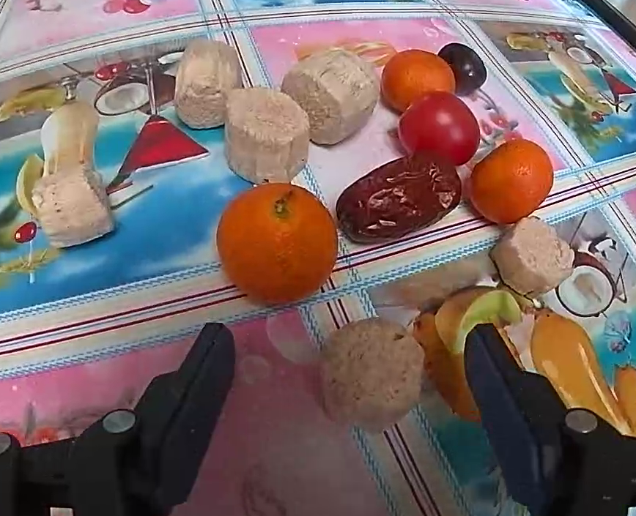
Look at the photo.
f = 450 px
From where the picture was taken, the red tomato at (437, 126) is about 159 mm away.
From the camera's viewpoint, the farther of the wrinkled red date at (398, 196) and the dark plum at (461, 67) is the dark plum.
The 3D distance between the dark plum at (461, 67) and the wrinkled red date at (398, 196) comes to 96 mm.
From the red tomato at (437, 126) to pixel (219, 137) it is 85 mm.
